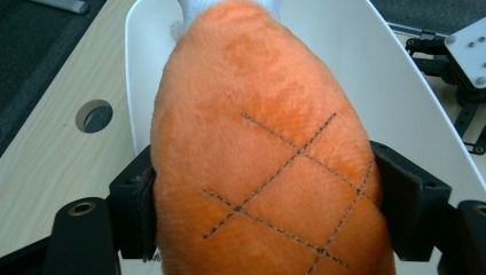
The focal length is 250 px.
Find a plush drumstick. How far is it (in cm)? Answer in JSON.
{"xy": [267, 191], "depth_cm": 6.3}
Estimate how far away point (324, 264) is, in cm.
6.5
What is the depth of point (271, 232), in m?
0.063
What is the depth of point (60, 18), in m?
1.215
